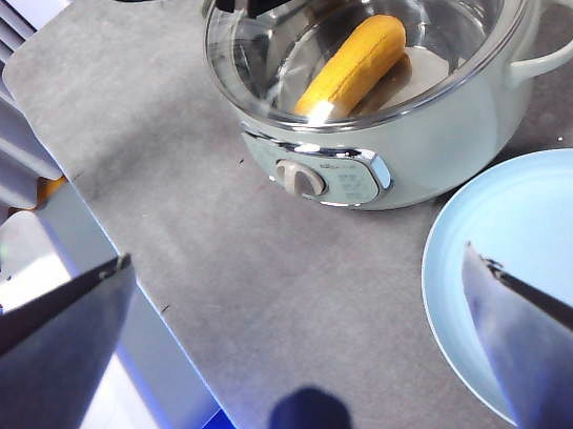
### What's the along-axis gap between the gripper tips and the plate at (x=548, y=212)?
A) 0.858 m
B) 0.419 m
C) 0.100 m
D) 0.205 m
D

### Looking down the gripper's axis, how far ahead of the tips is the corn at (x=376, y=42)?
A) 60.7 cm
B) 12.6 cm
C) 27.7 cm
C

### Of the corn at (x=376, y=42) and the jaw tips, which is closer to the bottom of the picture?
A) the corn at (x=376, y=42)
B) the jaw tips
B

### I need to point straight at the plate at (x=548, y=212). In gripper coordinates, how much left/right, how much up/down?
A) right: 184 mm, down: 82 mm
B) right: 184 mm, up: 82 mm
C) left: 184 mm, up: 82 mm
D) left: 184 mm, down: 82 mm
A

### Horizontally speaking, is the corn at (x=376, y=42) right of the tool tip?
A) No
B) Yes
B

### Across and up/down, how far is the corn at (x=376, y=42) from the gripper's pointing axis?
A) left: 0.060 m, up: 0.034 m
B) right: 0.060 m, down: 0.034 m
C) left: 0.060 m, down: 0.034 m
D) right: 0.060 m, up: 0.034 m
D

